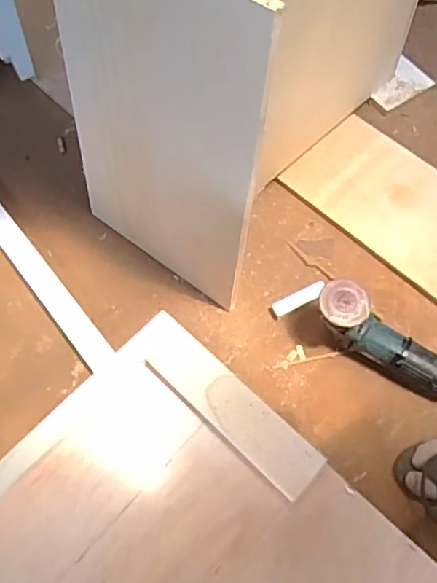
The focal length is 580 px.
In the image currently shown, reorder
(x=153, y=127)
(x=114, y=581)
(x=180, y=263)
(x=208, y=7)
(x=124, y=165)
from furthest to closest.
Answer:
1. (x=180, y=263)
2. (x=124, y=165)
3. (x=153, y=127)
4. (x=208, y=7)
5. (x=114, y=581)

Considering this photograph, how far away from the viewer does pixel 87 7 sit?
736mm

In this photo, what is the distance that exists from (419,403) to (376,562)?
498mm

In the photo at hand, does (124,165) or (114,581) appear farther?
(124,165)

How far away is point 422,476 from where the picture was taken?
0.912 m

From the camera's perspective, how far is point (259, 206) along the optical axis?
115.3 cm

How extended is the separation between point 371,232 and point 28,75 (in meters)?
0.818

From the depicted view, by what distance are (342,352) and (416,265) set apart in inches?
9.22

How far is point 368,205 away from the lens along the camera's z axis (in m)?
1.167

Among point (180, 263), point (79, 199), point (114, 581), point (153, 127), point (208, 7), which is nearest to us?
point (114, 581)

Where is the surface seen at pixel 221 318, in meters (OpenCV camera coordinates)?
(0.005, 0.048, 1.073)

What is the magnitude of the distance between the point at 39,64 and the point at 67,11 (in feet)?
1.562

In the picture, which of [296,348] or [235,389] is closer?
[235,389]

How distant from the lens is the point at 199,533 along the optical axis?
571 millimetres

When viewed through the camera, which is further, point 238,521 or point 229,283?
point 229,283

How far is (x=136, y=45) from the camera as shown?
29.48 inches

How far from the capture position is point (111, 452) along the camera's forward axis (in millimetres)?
599

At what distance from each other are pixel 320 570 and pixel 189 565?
0.400ft

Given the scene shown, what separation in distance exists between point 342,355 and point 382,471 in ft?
0.649

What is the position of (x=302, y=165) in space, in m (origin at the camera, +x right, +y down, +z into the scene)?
(0.176, -0.265, 1.193)

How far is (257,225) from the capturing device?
3.740 ft

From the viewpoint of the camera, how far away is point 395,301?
107.2cm

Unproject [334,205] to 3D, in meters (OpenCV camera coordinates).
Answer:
(0.237, -0.175, 1.164)
